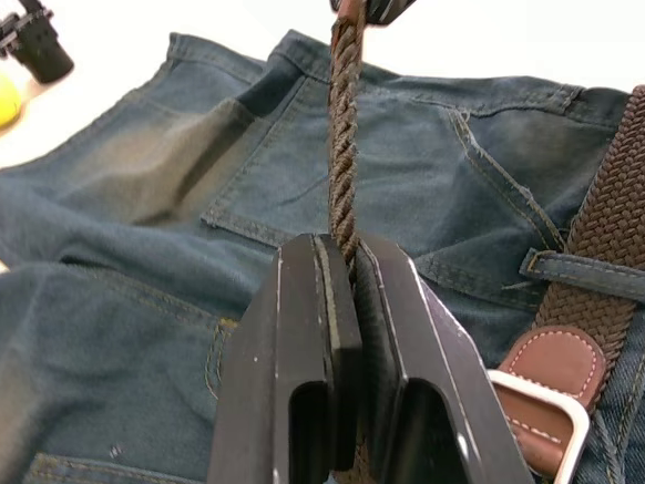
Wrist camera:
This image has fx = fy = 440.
Question: For this image, determine the depth of the surface at (197, 157). (Unit: centimetres) No need to be exact. Reply in plain English.
Answer: The camera sees the surface at (197, 157) at a depth of 34 cm.

Question: Tell me: the surface at (24, 405) or the surface at (269, 141), which is nearer the camera? Reply in plain English.
Answer: Between the surface at (24, 405) and the surface at (269, 141), the one closer to the camera is the surface at (24, 405).

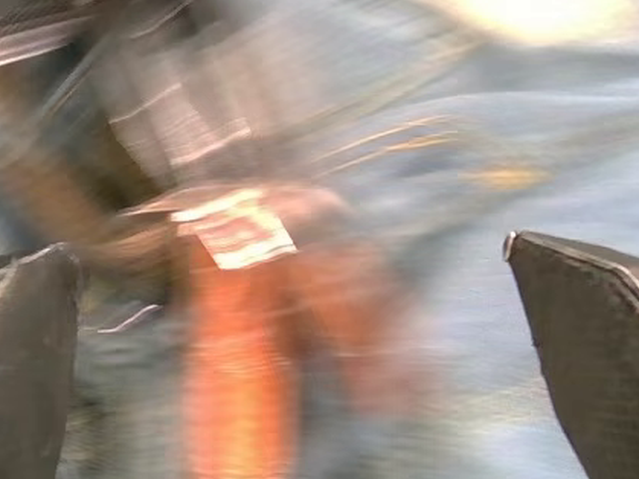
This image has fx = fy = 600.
Question: For this image, determine the depth of the surface at (598, 350). (Unit: centimetres) No need to be exact. Reply in plain English.
Answer: The camera sees the surface at (598, 350) at a depth of 8 cm.

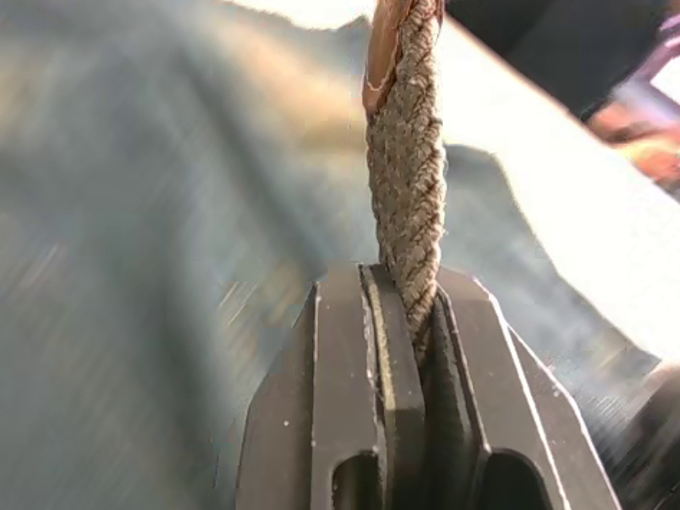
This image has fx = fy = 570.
Question: For this image, determine the depth of the surface at (2, 203). (Unit: centimetres) No need to be exact. Reply in plain English.
Answer: The camera sees the surface at (2, 203) at a depth of 20 cm.

